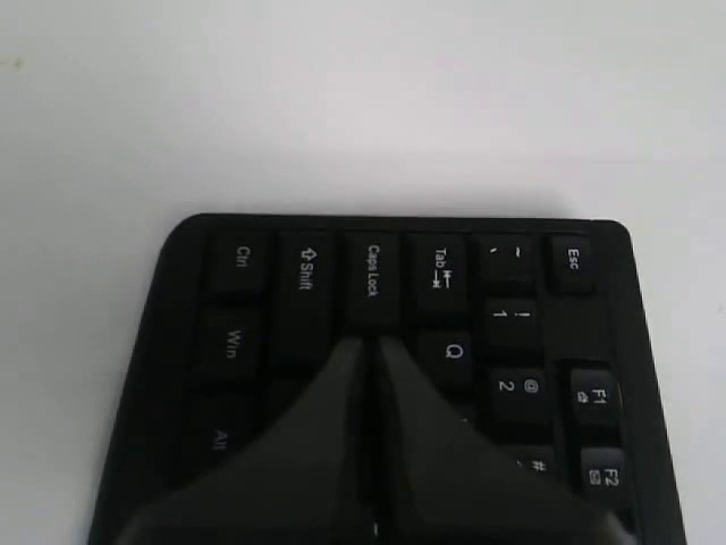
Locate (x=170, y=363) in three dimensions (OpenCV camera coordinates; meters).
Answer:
(-0.051, 0.030, 0.149)

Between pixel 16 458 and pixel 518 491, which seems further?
pixel 16 458

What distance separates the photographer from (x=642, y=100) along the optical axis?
0.209 metres

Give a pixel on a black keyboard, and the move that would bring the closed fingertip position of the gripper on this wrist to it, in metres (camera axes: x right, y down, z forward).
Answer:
(262,273), offset (-0.029, -0.027, 0.037)

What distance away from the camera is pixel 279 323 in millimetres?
151

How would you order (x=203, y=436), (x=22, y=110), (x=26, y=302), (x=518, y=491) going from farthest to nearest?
(x=22, y=110) > (x=26, y=302) > (x=203, y=436) > (x=518, y=491)

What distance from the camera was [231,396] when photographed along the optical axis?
0.472 ft

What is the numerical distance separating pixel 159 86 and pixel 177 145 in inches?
1.02

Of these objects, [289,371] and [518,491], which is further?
[289,371]

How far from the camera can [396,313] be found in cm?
15.2

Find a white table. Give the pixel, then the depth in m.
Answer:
[342,112], 0.200 m

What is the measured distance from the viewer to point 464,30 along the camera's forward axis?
21.7 cm

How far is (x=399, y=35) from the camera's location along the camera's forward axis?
0.215 m

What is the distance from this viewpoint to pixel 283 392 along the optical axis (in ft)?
0.473

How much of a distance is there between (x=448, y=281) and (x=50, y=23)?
17.7cm

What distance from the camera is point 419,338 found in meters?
0.150

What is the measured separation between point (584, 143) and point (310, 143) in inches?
3.84

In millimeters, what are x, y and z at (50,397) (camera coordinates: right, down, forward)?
(-87, 42, 158)

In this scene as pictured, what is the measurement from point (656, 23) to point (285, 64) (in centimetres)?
14.7
